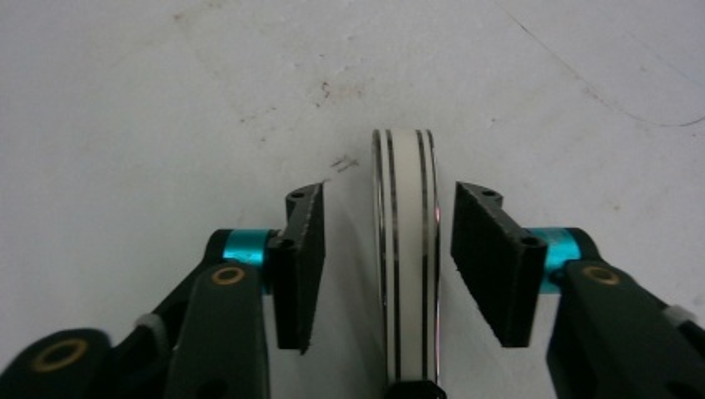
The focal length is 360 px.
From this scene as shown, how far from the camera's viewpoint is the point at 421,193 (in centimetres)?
10.0

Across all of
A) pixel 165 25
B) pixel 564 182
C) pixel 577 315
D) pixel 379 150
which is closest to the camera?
pixel 577 315

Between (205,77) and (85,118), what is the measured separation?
0.045m

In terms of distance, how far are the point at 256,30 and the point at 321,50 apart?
29mm

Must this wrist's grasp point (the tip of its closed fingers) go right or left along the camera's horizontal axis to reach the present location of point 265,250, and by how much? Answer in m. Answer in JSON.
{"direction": "left", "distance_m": 0.026}

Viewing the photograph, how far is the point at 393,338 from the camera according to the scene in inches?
3.76

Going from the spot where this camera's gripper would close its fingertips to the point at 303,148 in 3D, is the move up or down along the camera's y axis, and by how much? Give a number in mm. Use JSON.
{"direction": "up", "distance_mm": 24}

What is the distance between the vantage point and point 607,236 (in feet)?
0.387

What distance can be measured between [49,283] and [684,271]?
0.649 ft

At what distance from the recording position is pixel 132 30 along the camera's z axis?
149mm

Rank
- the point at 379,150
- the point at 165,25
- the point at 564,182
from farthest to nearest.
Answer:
the point at 165,25 > the point at 564,182 > the point at 379,150

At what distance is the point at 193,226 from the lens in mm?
117

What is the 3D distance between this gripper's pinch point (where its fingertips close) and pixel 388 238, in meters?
0.015

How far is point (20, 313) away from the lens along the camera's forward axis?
0.347ft

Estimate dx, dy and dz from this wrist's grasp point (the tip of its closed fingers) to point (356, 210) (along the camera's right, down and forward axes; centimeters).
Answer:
(-0.7, -0.3, 0.7)

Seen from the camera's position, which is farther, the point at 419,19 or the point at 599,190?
the point at 419,19

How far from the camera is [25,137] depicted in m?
0.129

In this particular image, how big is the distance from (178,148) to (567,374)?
128mm

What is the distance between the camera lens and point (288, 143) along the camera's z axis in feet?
0.424

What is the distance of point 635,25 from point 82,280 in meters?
0.234

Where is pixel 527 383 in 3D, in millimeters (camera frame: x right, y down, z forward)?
(49, 52, 101)

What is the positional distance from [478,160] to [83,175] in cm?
13.7

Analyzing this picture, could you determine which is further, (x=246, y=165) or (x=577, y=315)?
(x=246, y=165)

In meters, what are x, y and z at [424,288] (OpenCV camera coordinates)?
(0.019, 0.024, 0.097)

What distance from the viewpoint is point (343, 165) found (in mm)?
126

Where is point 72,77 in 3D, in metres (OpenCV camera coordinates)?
(-0.109, -0.047, 0.139)

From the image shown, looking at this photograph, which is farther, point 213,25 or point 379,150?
point 213,25
